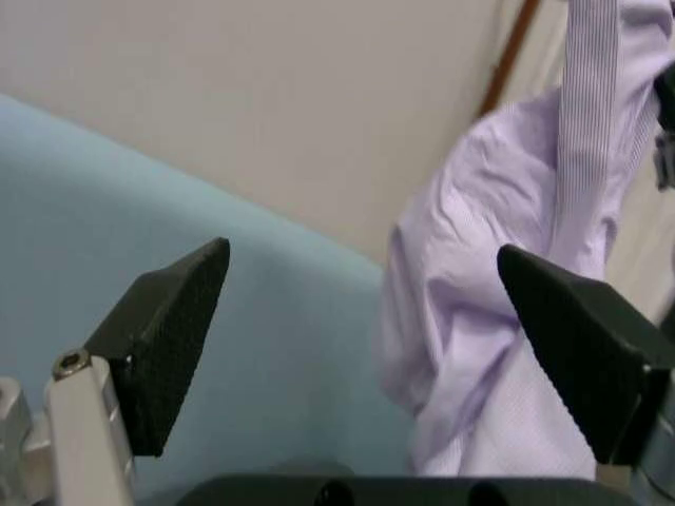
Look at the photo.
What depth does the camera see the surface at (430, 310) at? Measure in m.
0.253 m
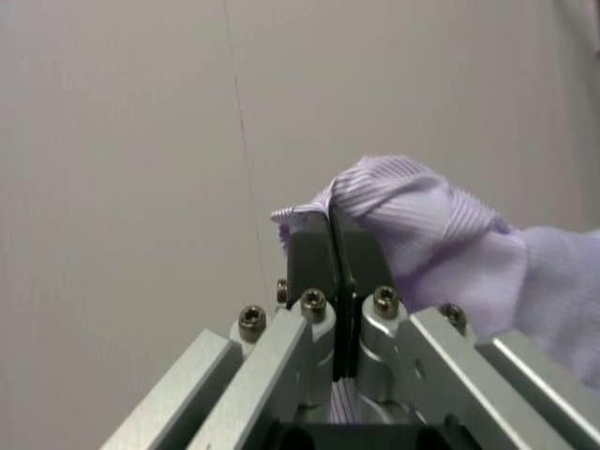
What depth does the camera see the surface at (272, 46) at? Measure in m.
0.513 m
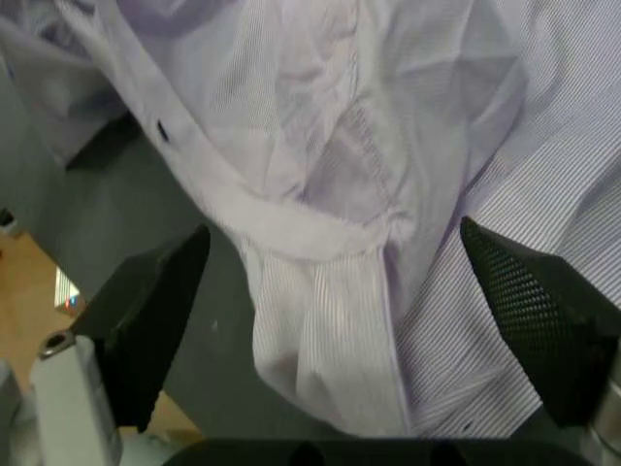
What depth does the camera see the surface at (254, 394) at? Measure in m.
0.228 m
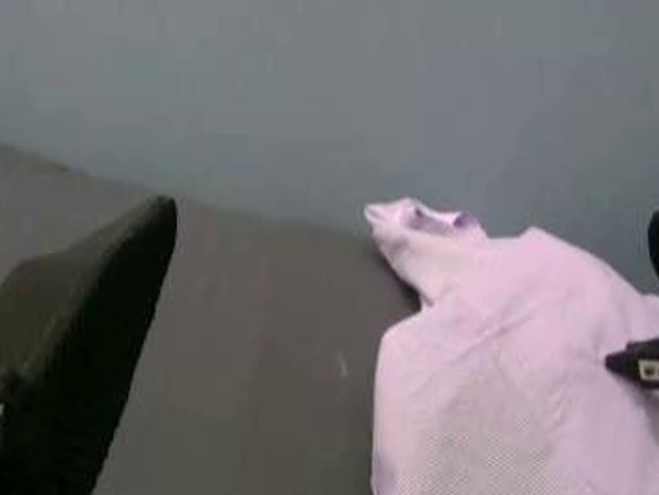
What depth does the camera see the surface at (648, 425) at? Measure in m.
0.405 m
